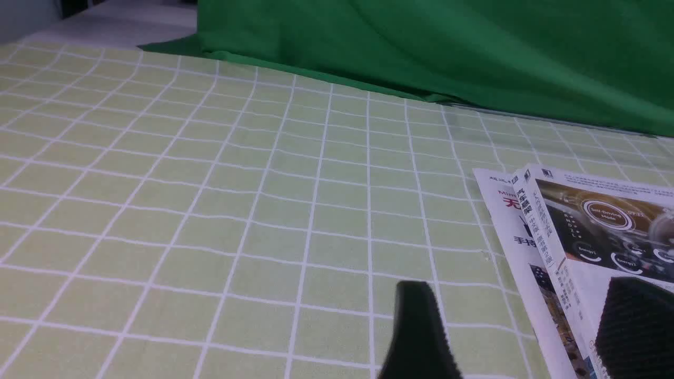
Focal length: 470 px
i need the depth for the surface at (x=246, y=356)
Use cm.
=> 27.3 cm
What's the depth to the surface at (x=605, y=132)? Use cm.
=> 62.0 cm
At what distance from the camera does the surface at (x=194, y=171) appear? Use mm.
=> 421 mm
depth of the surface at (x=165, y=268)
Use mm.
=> 321 mm
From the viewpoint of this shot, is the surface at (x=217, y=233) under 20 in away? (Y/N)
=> Y
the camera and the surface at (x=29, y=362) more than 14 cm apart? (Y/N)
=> Y
